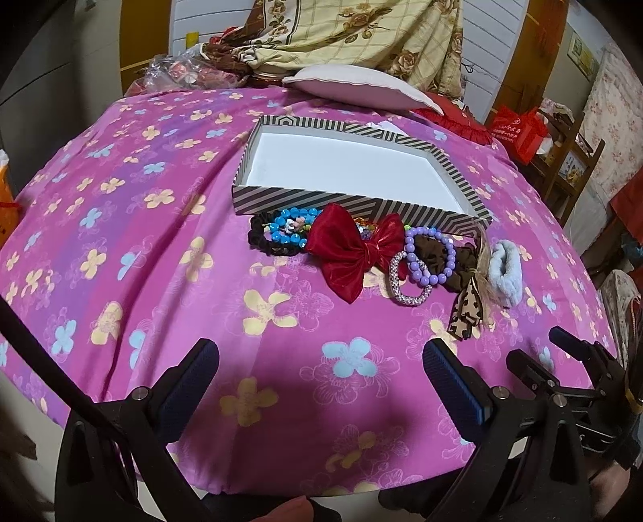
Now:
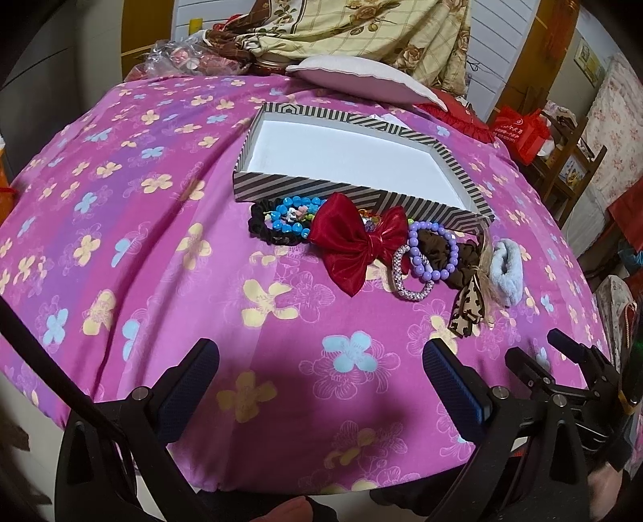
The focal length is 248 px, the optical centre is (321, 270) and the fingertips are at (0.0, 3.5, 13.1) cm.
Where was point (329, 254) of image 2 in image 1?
[327, 263]
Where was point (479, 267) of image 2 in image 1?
[477, 270]
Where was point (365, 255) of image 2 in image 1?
[362, 263]
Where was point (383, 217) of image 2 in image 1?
[380, 224]
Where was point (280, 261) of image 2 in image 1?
[280, 271]
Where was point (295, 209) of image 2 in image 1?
[293, 221]
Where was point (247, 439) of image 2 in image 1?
[249, 443]
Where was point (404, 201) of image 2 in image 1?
[399, 208]
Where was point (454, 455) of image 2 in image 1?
[457, 456]
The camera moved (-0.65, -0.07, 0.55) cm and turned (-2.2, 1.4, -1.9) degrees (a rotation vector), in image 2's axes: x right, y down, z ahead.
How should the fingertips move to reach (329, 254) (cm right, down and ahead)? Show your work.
Same point in image 1: (327, 263)
Lens distortion: small
Without the rotation = (327, 263) rotated by (2.2, -1.4, 1.9) degrees = (321, 254)
Shift in x = 321 - 329 = -8 px, too small to triangulate
Depth by eye ≈ 20.2 cm
Right of the camera = (x - centre x) * depth / focal length = (329 - 321) * 20.2 / 248 = 0.7 cm
Down from the camera = (y - centre y) * depth / focal length = (254 - 270) * 20.2 / 248 = -1.3 cm
Offset = (right, down, depth) - fingertips = (0.7, -1.3, 20.2) - (0.0, 3.5, 13.1) = (0.7, -4.8, 7.1) cm
Between the fingers? no
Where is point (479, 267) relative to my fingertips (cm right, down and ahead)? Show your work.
Same point in image 1: (477, 270)
Lens distortion: too large to triangulate
Depth by eye ≈ 21.7 cm
Right of the camera ≈ 16.1 cm
Down from the camera ≈ -0.3 cm
Offset = (right, down, depth) - fingertips = (16.1, -0.3, 21.7) - (0.0, 3.5, 13.1) = (16.1, -3.8, 8.6) cm
Between the fingers? no
